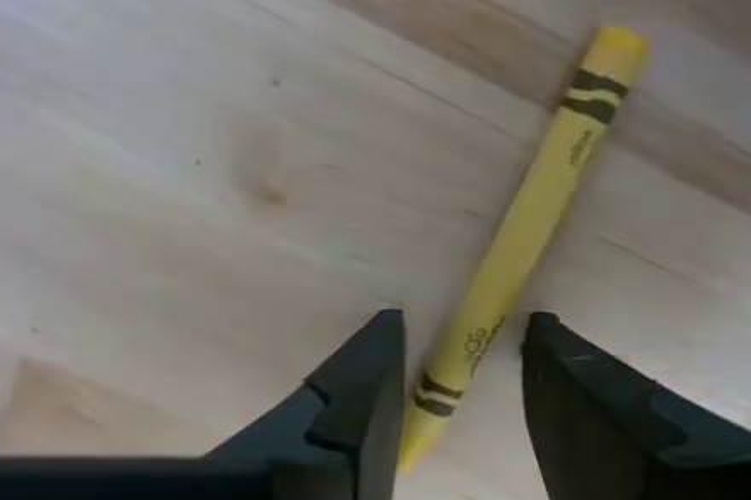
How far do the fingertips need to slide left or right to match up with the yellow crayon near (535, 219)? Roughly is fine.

1 cm to the right

